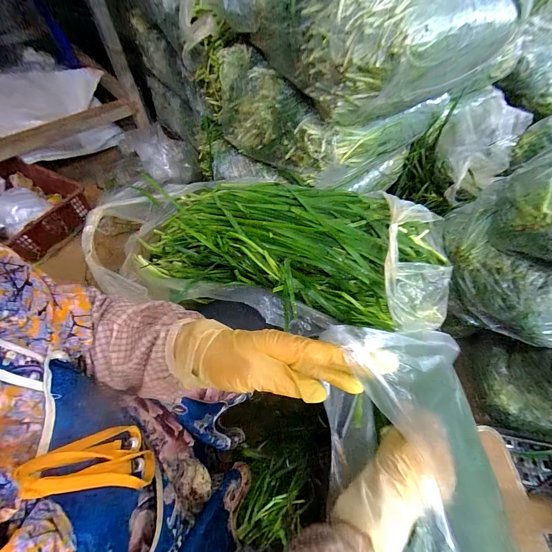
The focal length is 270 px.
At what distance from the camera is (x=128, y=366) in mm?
261

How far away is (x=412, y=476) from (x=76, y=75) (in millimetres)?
1985

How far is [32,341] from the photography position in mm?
219

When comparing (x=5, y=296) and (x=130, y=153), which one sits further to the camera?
(x=130, y=153)

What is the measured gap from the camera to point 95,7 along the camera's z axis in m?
1.031

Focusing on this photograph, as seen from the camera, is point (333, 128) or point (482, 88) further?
point (482, 88)

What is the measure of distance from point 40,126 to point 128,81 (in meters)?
0.435

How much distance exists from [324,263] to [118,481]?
0.396 meters

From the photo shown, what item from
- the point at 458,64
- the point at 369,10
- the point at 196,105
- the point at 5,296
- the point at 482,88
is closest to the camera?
the point at 5,296

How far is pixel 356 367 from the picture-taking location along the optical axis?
227mm

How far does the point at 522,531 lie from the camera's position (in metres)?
0.465

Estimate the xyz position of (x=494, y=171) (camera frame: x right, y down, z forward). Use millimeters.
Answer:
(723, -347, 906)

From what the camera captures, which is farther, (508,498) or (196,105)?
(196,105)

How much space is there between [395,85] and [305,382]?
0.577 meters

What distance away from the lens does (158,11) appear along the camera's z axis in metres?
0.769

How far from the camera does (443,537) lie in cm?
24.1

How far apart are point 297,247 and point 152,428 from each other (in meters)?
0.351

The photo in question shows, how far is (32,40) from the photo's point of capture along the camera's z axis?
4.893ft

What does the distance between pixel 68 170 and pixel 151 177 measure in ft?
1.374

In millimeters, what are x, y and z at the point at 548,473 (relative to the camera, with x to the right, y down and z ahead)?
(578, 419, 582)

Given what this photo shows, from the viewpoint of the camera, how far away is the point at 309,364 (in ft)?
0.733

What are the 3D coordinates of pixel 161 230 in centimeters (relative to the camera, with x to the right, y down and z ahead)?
(-26.0, -10.3, 62.3)

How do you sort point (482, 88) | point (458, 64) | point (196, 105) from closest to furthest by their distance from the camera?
1. point (458, 64)
2. point (196, 105)
3. point (482, 88)
